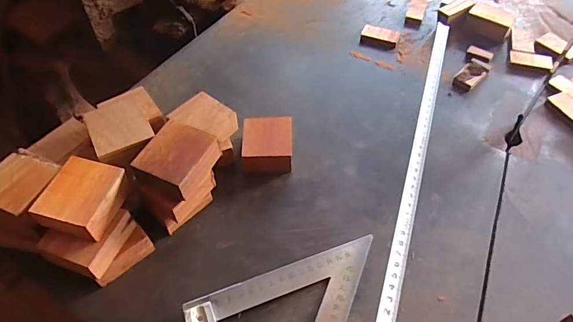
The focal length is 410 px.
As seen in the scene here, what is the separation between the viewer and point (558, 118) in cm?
51.9

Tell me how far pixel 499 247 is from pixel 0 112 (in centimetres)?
131.7

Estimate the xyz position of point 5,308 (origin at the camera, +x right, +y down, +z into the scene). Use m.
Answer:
(-0.758, 0.397, 1.116)

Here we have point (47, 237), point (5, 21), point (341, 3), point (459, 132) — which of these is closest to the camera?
point (47, 237)

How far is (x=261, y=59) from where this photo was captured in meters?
0.588

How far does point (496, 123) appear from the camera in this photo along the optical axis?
516 millimetres

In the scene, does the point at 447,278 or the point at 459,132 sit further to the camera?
the point at 459,132

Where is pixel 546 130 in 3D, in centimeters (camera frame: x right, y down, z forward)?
(31.9, -3.8, 50.9)

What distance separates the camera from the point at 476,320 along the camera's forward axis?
367mm

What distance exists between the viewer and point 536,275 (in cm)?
39.3

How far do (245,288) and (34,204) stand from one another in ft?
0.637

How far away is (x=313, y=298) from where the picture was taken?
0.381 meters

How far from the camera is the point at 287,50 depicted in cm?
60.0

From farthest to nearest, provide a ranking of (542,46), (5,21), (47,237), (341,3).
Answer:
(5,21) → (341,3) → (542,46) → (47,237)

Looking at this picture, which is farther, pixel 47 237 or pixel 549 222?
pixel 549 222

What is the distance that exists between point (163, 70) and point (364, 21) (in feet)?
1.052

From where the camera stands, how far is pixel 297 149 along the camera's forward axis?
19.14 inches

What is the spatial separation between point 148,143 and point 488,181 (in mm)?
362

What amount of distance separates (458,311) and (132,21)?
734mm

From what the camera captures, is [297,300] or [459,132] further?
[459,132]

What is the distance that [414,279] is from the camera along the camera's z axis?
15.41 inches

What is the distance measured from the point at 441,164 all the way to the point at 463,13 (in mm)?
283

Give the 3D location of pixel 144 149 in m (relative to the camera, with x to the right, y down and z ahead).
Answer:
(-0.131, -0.010, 0.382)
